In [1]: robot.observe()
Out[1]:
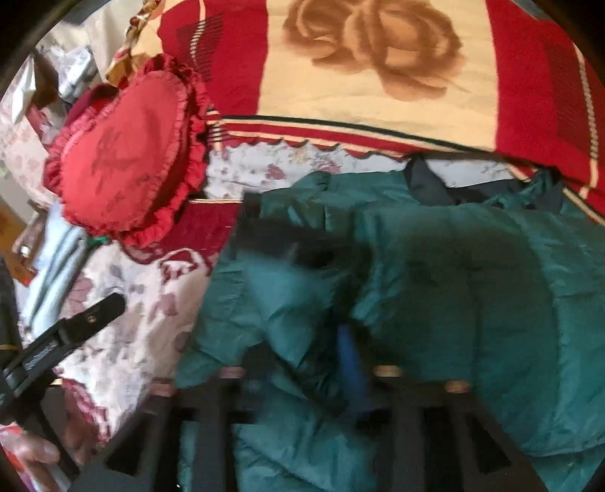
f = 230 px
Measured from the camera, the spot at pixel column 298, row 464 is 0.10 metres away.
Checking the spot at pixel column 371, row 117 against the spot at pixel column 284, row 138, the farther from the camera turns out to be the spot at pixel column 284, row 138.
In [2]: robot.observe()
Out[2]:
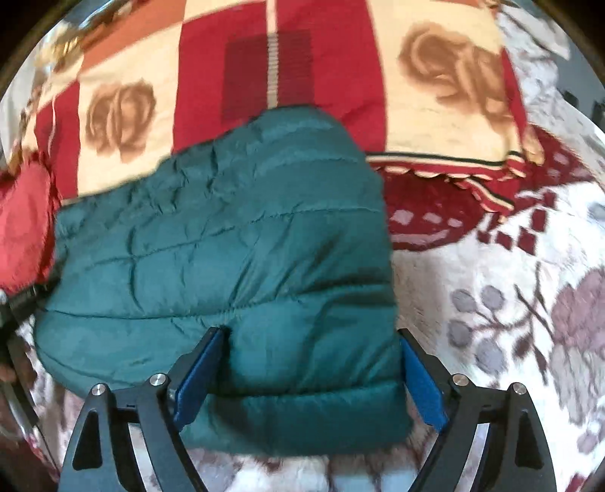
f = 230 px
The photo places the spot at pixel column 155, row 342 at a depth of 0.11 metres.
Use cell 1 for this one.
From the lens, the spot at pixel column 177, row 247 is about 0.35 metres away.
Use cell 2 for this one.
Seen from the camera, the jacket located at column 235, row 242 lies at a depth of 0.11 metres.
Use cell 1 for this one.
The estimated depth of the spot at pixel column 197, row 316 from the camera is 0.18 metres.
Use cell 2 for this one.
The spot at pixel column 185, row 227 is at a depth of 0.13 metres.
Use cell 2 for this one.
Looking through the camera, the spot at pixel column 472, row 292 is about 0.15 metres away.
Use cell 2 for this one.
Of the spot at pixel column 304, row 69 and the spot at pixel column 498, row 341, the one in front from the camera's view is the spot at pixel column 498, row 341.
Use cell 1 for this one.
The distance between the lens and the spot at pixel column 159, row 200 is 0.34 metres.
